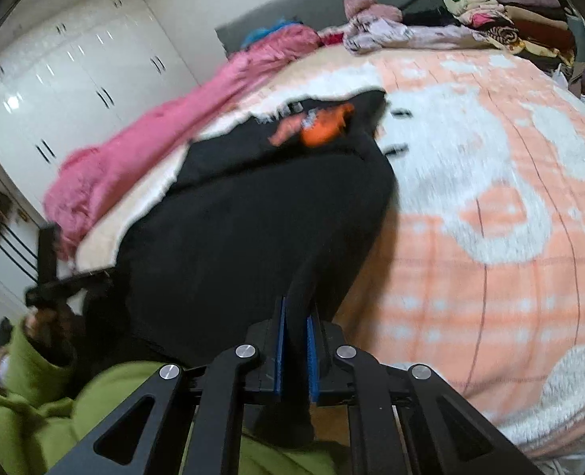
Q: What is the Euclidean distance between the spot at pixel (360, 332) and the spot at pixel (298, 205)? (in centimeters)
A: Close to 13.0 centimeters.
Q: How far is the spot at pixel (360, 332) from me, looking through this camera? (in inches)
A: Looks like 5.8 inches.
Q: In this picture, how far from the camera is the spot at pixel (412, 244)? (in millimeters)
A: Roughly 161 millimeters from the viewpoint.
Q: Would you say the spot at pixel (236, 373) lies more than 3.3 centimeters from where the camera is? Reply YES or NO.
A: YES
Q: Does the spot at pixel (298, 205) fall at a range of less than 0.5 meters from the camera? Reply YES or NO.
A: YES
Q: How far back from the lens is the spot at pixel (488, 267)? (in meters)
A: The spot at pixel (488, 267) sits about 0.123 meters away.
